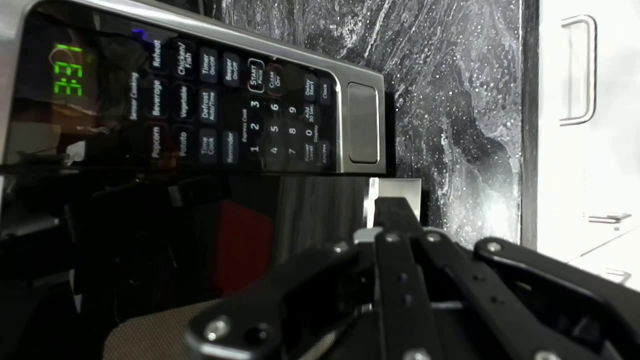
Please estimate how far the lit keypad panel at (219, 100) lies from the surface at (165, 55).
Answer: Estimated: 4 centimeters.
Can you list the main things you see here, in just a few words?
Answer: Microwave, countertop, white cabinets, black gripper
How much distance lies between the surface at (52, 63) and the surface at (136, 91), point to point?
Answer: Around 4 centimeters, point to point.
Estimate the distance between the camera and the surface at (342, 127).
Answer: It's 31 centimeters away.
Distance, the surface at (342, 127) to the surface at (468, 99)?
Answer: It's about 11 centimeters.
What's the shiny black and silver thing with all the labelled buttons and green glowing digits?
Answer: It's a microwave oven.
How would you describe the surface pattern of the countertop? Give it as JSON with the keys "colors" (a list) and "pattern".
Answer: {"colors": ["dark grey", "black", "white"], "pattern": "marbled and speckled with pale streaks"}
